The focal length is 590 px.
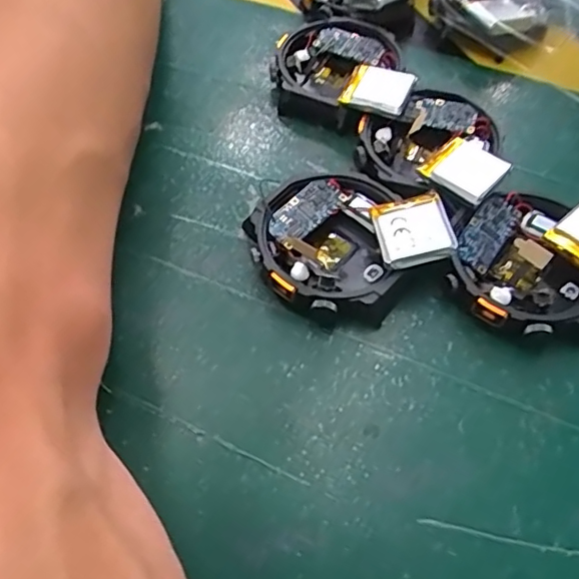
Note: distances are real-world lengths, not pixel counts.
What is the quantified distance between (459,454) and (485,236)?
0.07 m

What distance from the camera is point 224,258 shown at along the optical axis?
18.9cm

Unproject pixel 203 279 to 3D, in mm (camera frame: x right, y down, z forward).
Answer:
(-27, -3, 185)

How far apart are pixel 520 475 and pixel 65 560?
11.0 centimetres

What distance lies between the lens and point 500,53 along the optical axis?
224 mm

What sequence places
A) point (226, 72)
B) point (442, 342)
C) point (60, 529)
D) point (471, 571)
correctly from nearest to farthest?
1. point (60, 529)
2. point (471, 571)
3. point (442, 342)
4. point (226, 72)

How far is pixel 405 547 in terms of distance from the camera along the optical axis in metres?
0.14

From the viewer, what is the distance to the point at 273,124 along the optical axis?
222 millimetres

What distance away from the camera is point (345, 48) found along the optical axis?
23.2cm

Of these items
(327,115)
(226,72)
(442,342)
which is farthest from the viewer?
(226,72)

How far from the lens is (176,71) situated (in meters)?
0.24

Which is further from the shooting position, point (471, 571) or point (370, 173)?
point (370, 173)

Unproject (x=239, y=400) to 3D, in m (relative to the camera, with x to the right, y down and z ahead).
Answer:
(-0.014, 0.031, 0.164)

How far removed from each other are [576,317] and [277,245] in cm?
8.8

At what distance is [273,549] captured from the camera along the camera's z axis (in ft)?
0.47

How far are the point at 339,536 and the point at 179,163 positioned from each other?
0.448ft

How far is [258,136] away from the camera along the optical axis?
0.707 feet

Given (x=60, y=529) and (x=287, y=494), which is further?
(x=287, y=494)

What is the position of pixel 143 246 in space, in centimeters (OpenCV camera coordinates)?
(-4.8, -1.4, 19.2)

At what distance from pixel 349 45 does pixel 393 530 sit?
179 mm

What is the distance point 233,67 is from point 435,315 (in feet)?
0.45

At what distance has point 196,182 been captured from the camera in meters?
0.21

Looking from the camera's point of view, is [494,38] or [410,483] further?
[494,38]
